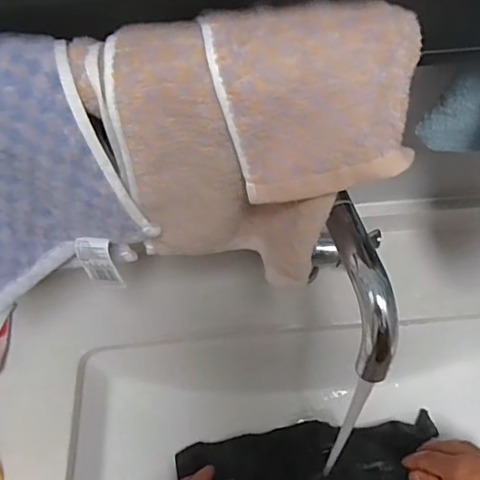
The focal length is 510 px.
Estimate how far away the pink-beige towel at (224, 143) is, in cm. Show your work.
Edge pixels: (68, 55), (420, 55)
True size ≈ 22.5 cm
Size in the image = 420 - 68 = 352 px
Depth = focal length · true size / size in the image = 510 · 22.5 / 352 = 32.6 cm
